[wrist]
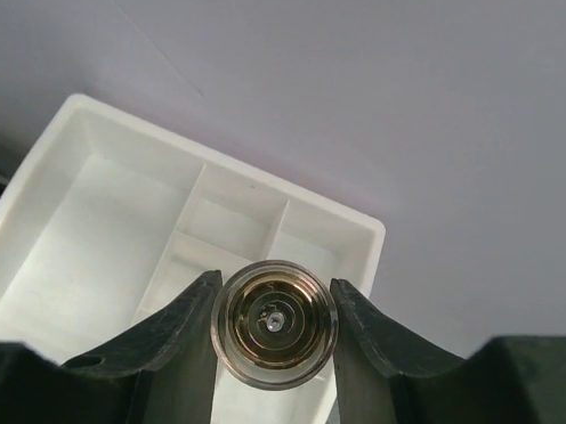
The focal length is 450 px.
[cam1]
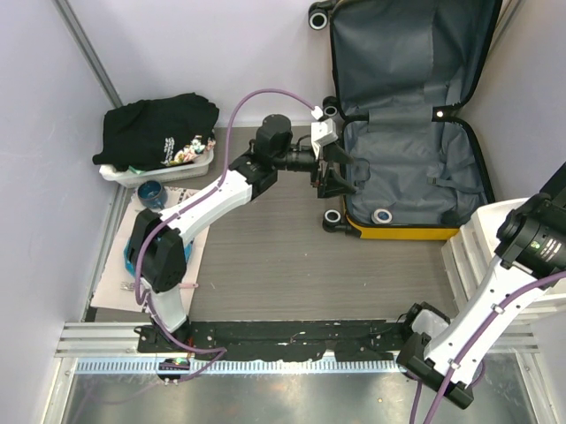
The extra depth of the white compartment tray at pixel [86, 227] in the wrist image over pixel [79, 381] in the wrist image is 240 millimeters.
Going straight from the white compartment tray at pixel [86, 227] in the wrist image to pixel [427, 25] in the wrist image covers 233 millimeters.
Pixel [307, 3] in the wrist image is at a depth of 213 millimeters.
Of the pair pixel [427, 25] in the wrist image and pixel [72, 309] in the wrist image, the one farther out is pixel [72, 309] in the wrist image.
